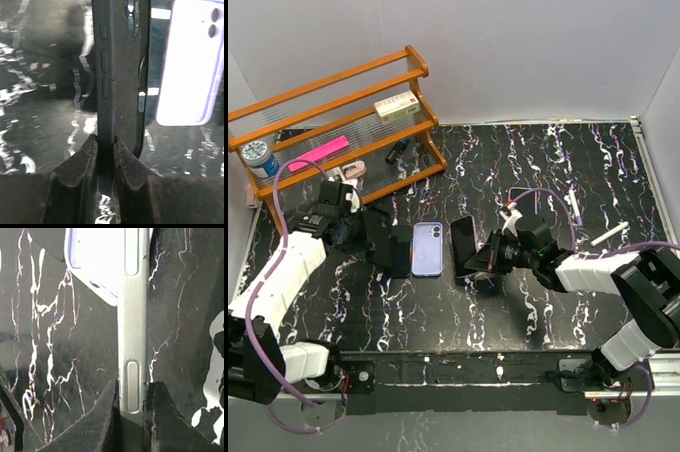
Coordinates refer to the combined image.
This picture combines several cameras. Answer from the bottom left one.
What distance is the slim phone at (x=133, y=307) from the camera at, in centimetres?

9.6

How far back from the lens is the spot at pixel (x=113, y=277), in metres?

0.222

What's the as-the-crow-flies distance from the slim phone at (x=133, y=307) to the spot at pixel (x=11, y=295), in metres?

0.306

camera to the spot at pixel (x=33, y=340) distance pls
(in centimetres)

35.0

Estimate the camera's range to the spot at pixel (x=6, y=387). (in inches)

17.3

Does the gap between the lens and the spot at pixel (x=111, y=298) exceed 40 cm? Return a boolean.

False

